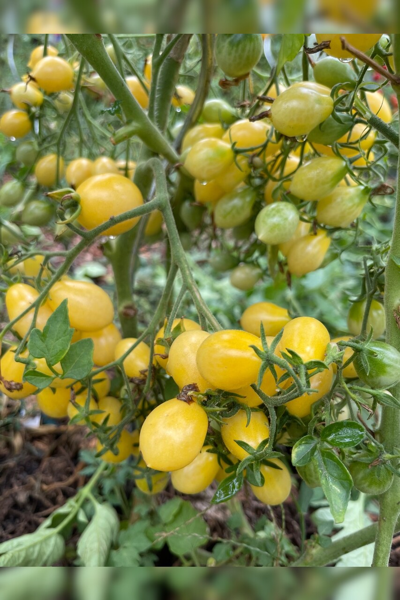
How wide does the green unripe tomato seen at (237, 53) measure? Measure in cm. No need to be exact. 3 centimetres
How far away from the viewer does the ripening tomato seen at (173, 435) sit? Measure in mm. 248 millimetres
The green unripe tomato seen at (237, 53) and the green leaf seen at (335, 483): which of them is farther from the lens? The green unripe tomato
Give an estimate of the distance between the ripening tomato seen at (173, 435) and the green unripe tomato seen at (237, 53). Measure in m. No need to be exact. 0.23 metres
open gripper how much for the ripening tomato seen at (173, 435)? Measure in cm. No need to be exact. 3 centimetres
